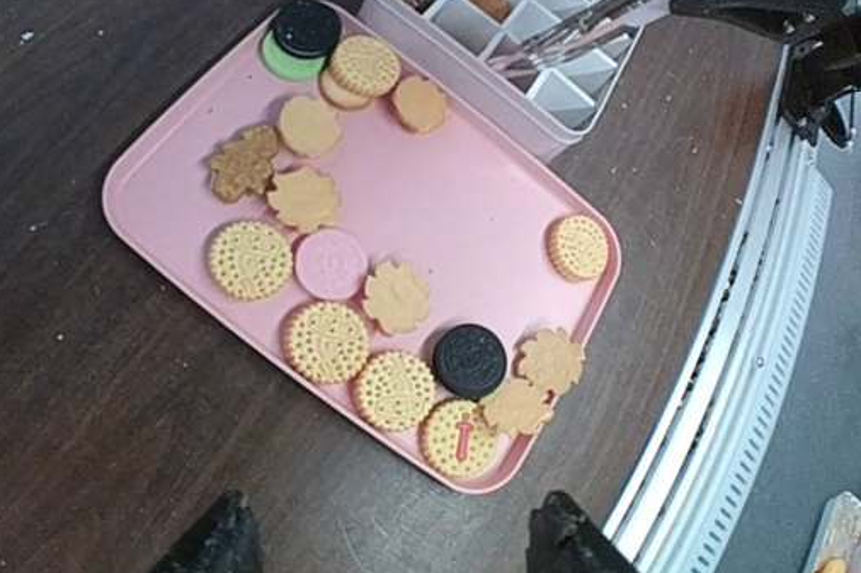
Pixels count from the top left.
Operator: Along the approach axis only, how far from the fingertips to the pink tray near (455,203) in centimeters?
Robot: 29.0 cm
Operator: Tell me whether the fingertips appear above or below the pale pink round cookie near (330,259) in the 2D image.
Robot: below
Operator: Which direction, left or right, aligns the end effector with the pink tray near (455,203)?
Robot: right
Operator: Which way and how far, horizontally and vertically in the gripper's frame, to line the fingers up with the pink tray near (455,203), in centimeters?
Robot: 4.0 cm to the right, 5.7 cm down
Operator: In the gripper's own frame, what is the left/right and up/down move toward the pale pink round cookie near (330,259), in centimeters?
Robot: 3.8 cm to the left, 7.1 cm down
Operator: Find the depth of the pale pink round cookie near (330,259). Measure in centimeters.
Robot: 33.8 cm
